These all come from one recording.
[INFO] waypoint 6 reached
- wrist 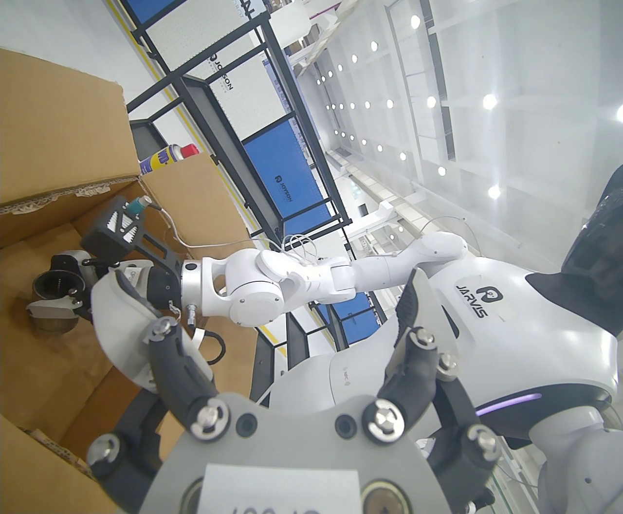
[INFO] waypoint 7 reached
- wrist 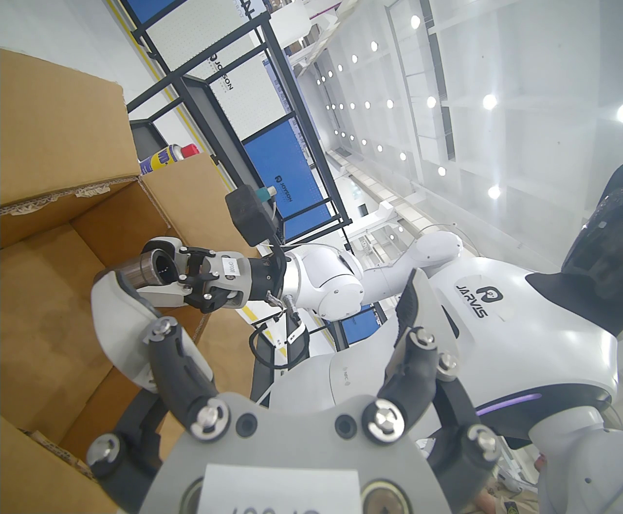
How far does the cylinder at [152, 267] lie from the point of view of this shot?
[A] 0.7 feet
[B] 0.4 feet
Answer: [A]
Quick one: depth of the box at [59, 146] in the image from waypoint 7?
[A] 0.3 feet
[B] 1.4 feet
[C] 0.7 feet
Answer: [C]
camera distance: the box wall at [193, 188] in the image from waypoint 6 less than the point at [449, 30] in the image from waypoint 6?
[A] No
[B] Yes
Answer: [B]
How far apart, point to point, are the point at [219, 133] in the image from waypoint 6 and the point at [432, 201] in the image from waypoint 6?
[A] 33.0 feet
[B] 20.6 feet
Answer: [B]
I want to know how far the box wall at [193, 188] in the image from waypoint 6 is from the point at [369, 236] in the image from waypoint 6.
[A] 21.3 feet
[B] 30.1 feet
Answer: [A]
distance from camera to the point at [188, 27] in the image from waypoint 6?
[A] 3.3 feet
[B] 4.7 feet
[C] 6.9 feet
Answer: [C]
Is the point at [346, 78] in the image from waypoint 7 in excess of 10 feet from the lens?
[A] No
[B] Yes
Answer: [B]
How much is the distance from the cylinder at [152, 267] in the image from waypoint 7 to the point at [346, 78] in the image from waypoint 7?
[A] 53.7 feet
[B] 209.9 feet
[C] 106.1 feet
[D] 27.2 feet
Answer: [D]
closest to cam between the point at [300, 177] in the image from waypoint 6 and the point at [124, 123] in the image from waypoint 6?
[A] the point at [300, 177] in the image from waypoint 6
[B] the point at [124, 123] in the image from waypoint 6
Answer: [B]
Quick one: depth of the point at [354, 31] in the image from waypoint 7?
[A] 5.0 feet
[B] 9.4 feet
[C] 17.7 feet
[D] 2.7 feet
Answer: [C]
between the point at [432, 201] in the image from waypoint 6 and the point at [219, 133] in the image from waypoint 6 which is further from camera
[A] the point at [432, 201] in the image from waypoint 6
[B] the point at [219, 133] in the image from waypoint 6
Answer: [A]
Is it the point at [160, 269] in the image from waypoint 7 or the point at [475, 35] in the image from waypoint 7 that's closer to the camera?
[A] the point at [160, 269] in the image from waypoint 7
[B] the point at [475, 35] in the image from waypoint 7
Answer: [A]
